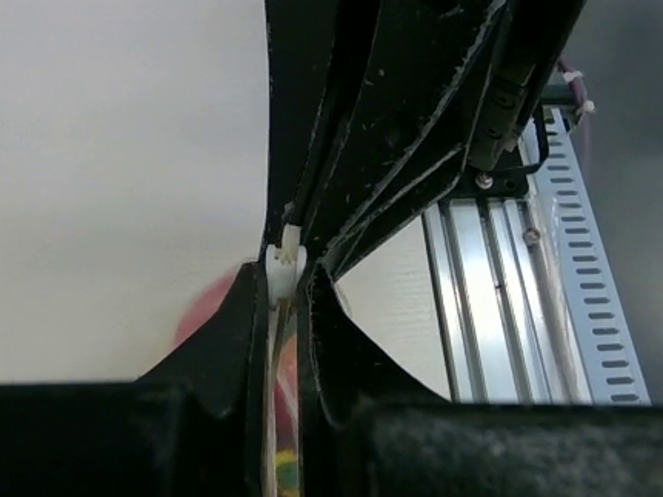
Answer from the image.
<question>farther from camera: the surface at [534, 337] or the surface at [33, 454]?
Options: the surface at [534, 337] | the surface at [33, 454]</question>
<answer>the surface at [534, 337]</answer>
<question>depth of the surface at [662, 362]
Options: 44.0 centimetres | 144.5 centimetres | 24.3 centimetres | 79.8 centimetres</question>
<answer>44.0 centimetres</answer>
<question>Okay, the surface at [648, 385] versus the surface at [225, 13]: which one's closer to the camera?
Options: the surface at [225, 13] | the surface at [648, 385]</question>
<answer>the surface at [648, 385]</answer>
